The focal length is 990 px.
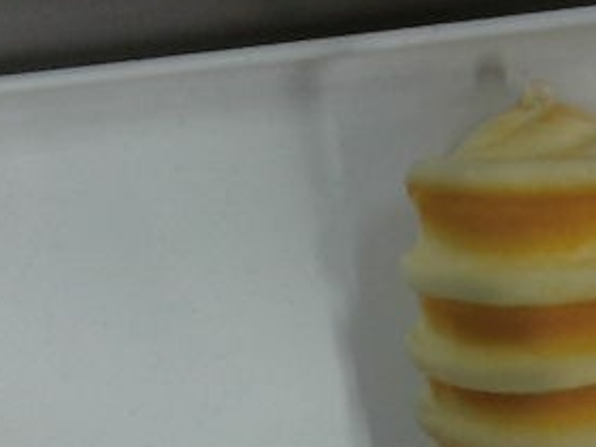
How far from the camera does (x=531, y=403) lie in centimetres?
18.3

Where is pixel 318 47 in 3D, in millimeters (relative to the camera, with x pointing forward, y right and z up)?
(201, 4, 35)

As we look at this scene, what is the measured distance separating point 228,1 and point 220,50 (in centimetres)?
1.0

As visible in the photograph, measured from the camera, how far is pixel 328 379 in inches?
9.12

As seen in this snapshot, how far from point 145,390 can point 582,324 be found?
4.27 inches

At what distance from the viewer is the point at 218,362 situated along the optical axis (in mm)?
233

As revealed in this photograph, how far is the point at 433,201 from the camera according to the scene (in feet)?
0.605

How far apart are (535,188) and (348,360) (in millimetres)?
74

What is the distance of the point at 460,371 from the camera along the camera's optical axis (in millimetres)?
186

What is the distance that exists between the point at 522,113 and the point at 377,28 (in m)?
0.036

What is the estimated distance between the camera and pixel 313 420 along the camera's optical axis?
235mm

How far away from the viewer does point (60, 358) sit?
0.237 m

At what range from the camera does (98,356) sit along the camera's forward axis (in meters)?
0.236

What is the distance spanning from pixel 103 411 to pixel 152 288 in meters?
0.035

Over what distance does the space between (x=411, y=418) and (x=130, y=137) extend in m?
0.090

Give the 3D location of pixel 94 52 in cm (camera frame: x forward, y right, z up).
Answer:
(21.3, -4.2, 3.6)

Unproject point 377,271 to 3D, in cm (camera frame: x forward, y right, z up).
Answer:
(22.1, 1.8, -1.1)

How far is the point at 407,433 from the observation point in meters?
0.234
